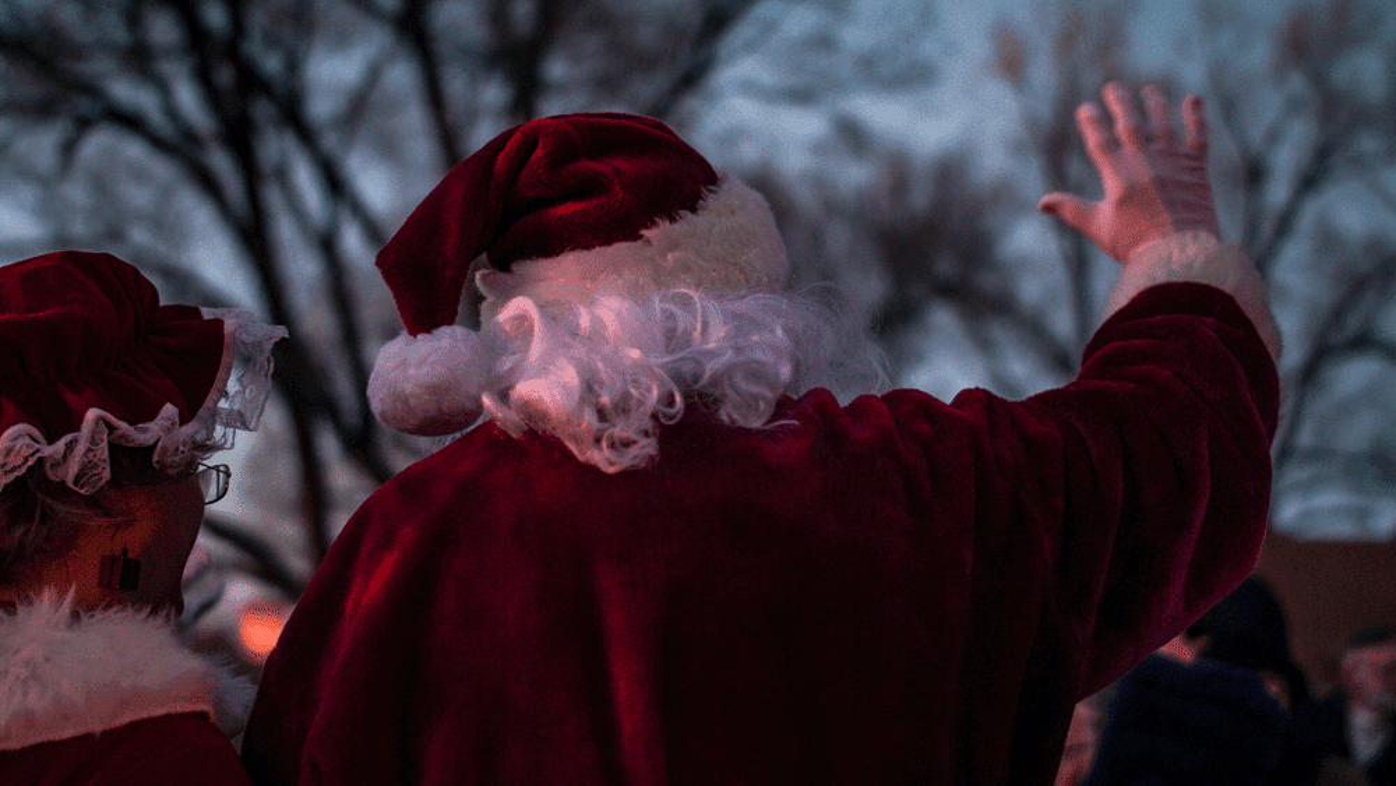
the white fur cuff at (1199,270) z distance from camera (mm) ... 960
the spot at (923,612) camera distance (mm) ... 780
range offset the spot at (249,360) behind the white pom pom at (429,381) (mm) ... 131
sensor-to-santa hat at (557,245) distance (mm) ... 861
the white pom pom at (429,381) to the santa hat at (557,245) dist (mm) ... 142
camera depth of the spot at (1201,432) (mm) ... 851
the spot at (99,440) distance to camera (mm) ... 788
